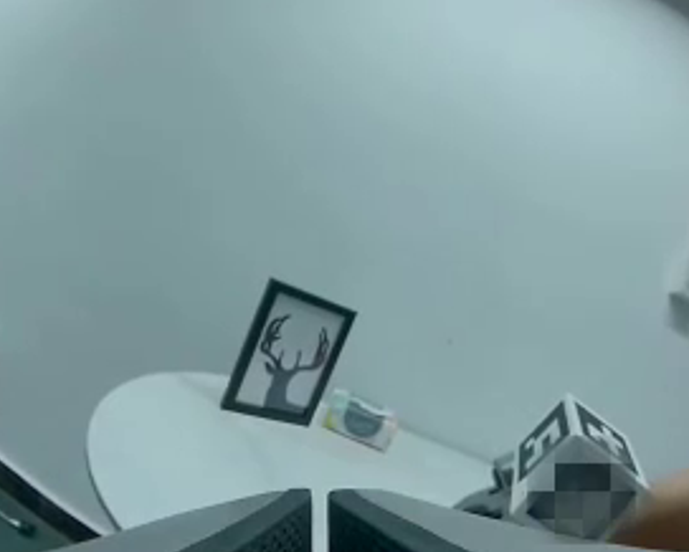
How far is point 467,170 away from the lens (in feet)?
2.785

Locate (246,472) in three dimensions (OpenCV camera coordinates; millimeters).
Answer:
(-105, 216, 380)

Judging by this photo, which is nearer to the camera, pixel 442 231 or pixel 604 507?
pixel 604 507

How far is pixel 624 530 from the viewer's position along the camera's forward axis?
191 mm

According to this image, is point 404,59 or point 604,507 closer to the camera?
point 604,507

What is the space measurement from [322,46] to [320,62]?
0.047 meters

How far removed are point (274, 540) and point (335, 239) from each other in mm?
781

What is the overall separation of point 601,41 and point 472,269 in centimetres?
76.0

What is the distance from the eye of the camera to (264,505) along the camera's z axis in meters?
0.090

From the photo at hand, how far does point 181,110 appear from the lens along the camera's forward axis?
899 millimetres

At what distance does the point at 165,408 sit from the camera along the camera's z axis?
1.419ft

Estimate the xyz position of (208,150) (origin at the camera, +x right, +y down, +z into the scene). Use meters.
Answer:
(-0.326, -0.311, 0.882)

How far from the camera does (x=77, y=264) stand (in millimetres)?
871

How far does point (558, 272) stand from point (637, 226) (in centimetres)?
25.5

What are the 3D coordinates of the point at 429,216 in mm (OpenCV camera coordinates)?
(188, -133, 843)

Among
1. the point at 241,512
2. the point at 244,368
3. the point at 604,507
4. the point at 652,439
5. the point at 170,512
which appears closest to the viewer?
the point at 241,512

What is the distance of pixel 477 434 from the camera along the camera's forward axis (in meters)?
0.791

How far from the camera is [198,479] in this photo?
326mm

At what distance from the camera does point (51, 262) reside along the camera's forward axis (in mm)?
876

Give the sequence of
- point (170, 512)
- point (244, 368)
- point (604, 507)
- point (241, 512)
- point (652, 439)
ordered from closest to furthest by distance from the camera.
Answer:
point (241, 512) < point (604, 507) < point (170, 512) < point (244, 368) < point (652, 439)

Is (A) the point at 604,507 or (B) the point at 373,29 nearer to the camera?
(A) the point at 604,507

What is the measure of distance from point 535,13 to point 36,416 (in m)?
1.767

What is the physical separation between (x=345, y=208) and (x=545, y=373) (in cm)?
58.3
